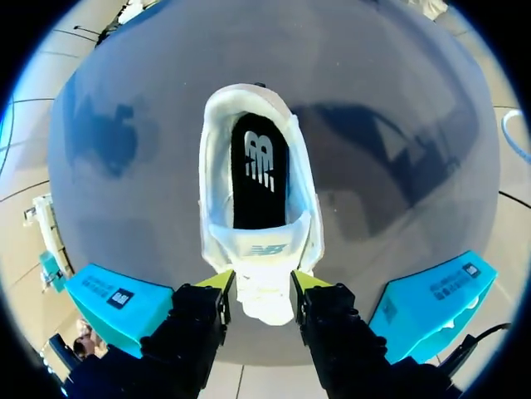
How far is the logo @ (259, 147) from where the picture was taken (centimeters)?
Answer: I'd say 16.2 cm.
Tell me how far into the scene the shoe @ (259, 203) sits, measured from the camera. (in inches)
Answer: I'd say 7.0 in.
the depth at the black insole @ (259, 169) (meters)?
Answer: I'd say 0.169 m.
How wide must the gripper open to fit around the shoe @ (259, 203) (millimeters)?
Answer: Somewhere near 90 mm.
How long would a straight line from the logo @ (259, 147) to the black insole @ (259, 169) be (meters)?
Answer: I get 0.022 m.
